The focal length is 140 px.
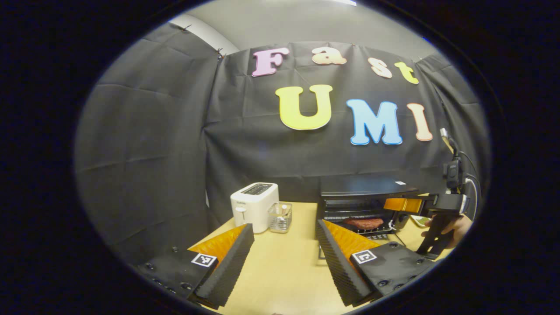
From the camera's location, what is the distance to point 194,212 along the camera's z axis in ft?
2.260

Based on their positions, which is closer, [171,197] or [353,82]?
[171,197]

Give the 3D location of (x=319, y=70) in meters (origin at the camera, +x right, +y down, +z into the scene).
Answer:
(0.280, -0.725, 0.775)

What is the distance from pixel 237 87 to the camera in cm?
87.9

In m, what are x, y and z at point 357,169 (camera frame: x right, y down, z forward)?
(0.459, 0.062, 0.740)

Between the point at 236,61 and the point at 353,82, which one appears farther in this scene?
the point at 236,61

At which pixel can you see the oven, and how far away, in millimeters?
(365,192), 362 millimeters

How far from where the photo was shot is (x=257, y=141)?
0.846 m

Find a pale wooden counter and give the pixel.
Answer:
(284, 271)

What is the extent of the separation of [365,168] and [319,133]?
0.370 m

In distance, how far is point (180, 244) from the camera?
51.4cm

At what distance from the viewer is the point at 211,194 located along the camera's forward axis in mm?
902

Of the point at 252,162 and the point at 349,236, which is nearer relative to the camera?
the point at 349,236

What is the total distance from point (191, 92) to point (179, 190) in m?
0.710

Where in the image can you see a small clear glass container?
(280, 217)

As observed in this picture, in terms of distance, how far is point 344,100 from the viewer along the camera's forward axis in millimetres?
740

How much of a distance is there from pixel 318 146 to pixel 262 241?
2.037 ft

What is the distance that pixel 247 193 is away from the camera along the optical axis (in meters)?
0.521

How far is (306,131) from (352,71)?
663mm

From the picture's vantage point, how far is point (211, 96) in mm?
858

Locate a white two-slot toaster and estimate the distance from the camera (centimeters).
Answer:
(254,205), 46.1 centimeters
